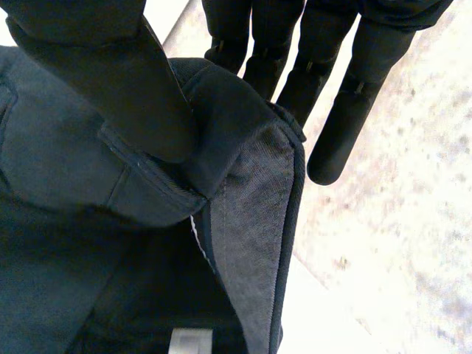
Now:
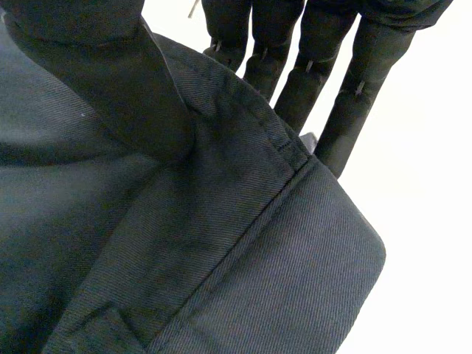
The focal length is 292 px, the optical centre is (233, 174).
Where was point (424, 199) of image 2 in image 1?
[345, 268]
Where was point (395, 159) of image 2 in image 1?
[320, 232]
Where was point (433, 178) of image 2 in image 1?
[350, 250]
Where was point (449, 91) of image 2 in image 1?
[356, 176]
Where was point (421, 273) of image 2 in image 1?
[345, 342]
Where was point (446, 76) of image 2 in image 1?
[352, 164]
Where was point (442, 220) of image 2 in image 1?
[360, 287]
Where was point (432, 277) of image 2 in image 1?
[355, 344]
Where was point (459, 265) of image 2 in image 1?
[377, 328]
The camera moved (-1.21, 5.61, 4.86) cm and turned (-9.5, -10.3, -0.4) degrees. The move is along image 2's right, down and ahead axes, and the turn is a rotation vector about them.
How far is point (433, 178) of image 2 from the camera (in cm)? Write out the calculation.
Match in image 1: (350, 250)
Lens distortion: small
With the camera's turn undone = (350, 250) rotated by (9.5, 10.3, 0.4) degrees = (411, 206)
Disparity in y = 206 - 178 = 28 px
Pixels from centre = 206 - 174 = 32 px
Depth = (focal length * move down - pixels from centre * move ahead) / disparity = (292 * 5.61 - 32 * 4.86) / 28 = (1638.12 - 155.52) / 28 = 1482.6 / 28 = 52.9 cm
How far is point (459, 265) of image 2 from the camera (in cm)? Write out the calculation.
Match in image 1: (377, 328)
Lens distortion: small
With the camera's turn undone = (377, 328) rotated by (9.5, 10.3, 0.4) degrees = (434, 285)
Disparity in x = 434 - 459 = -25 px
Pixels from centre = 434 - 233 = 201 px
Depth = (focal length * move right - pixels from centre * move ahead) / disparity = (292 * (-1.21) - 201 * 4.86) / (-25) = (-353.32 - 976.86) / (-25) = -1330.18 / (-25) = 53.2 cm
